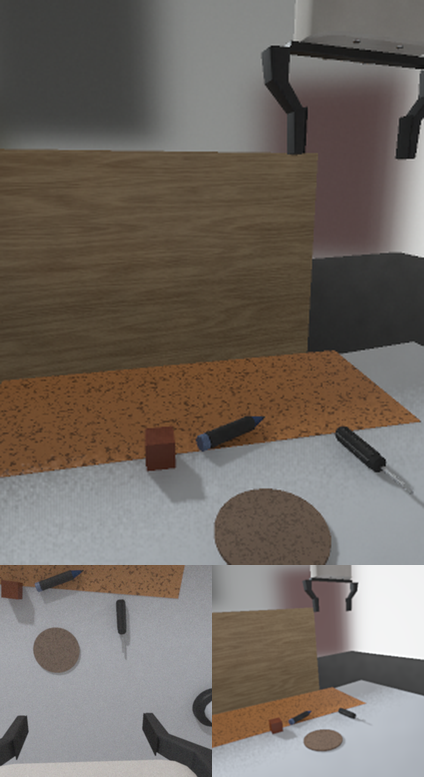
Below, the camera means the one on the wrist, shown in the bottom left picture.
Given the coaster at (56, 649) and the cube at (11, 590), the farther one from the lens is the coaster.
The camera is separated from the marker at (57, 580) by 39 cm.
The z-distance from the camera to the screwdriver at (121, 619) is 43 cm.
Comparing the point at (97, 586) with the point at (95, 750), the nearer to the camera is the point at (97, 586).
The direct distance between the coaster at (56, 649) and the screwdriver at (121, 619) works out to 15 cm.
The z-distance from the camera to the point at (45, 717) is 50 cm.
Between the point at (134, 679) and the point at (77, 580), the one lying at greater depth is the point at (134, 679).
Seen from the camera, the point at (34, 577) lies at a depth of 40 cm.
